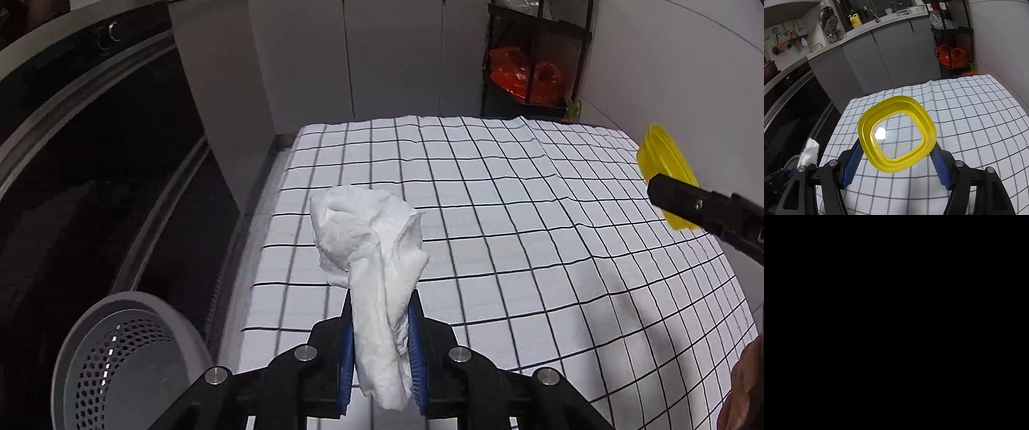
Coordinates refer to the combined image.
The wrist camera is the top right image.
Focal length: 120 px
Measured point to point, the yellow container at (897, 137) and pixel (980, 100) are 28.8cm apart.
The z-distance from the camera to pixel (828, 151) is 33.1cm.
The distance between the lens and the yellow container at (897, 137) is 30.1cm.
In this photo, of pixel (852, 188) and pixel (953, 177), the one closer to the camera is pixel (953, 177).
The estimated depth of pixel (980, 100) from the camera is 30.0cm.
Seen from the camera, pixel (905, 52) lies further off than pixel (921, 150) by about 90.7cm.
